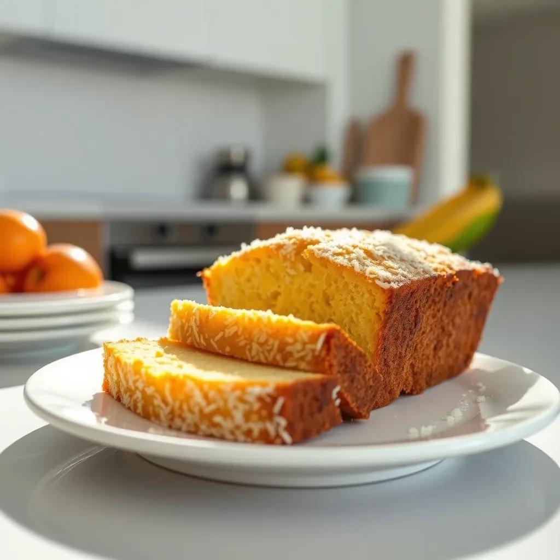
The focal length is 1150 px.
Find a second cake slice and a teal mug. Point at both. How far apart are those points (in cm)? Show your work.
Second cake slice: pixel (280, 346), depth ≈ 55.0 cm
Teal mug: pixel (384, 185), depth ≈ 230.0 cm
Offset in the image plane ≈ 30.2 cm
Depth offset = 230.0 − 55.0 = 175.0 cm
Total distance = √(offset in the image plane² + depth offset²) = √(30.2² + 175.0²) = 177.6 cm
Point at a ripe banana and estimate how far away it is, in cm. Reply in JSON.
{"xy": [459, 216], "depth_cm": 134.3}
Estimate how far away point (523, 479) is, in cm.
51.0
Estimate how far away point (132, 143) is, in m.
2.283
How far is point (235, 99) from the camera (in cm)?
250.9
